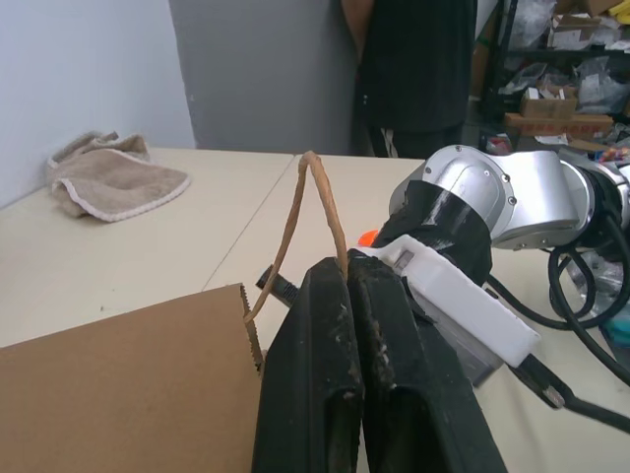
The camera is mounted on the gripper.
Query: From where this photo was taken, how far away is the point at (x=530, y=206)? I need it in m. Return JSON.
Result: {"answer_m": 0.220}
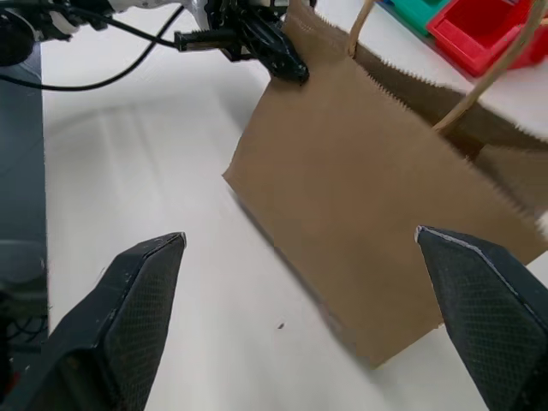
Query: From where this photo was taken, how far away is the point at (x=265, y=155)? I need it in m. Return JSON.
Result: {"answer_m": 0.265}
